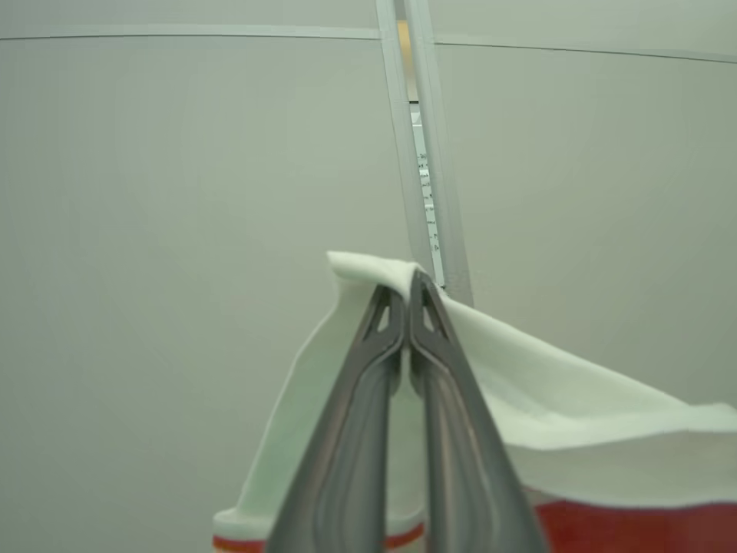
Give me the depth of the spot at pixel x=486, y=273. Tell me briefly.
Estimated at 535 millimetres.

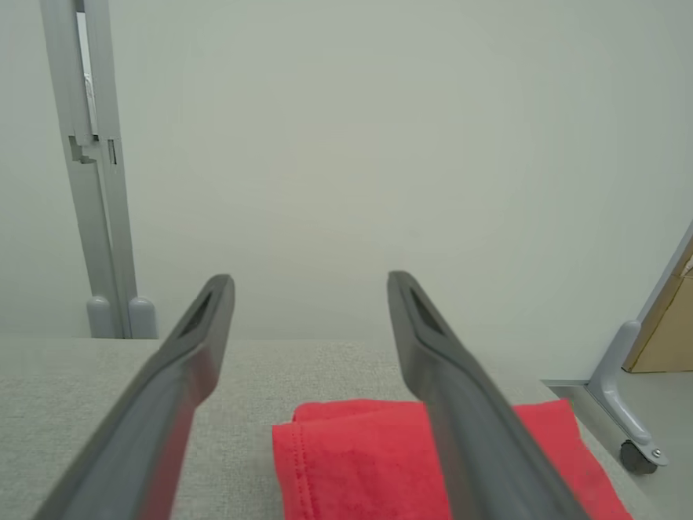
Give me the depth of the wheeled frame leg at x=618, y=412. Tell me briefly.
Estimated at 900 millimetres.

